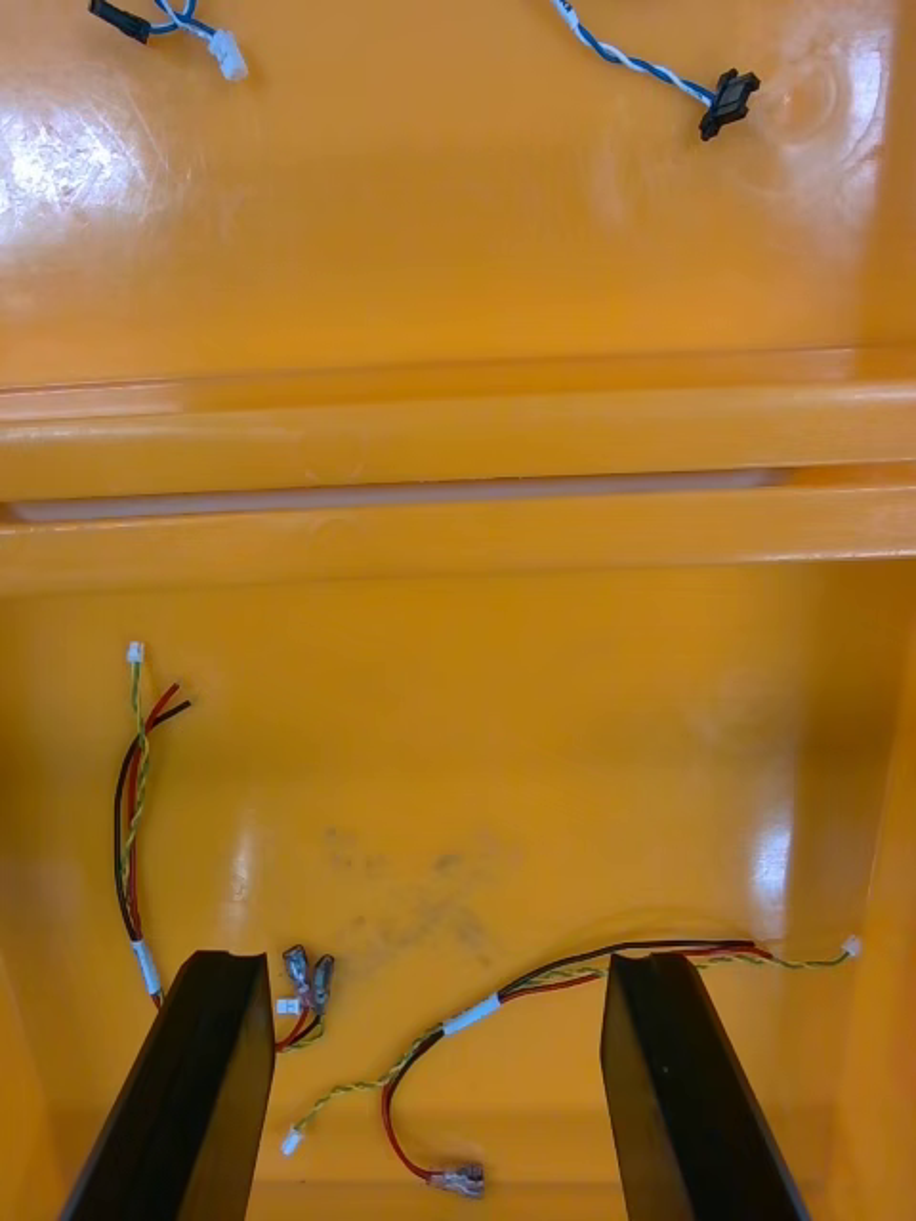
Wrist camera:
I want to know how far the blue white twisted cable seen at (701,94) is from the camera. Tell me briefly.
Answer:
The camera is 171 millimetres from the blue white twisted cable seen at (701,94).
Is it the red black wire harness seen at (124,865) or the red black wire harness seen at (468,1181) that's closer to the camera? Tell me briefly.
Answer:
The red black wire harness seen at (124,865), by the look of it.
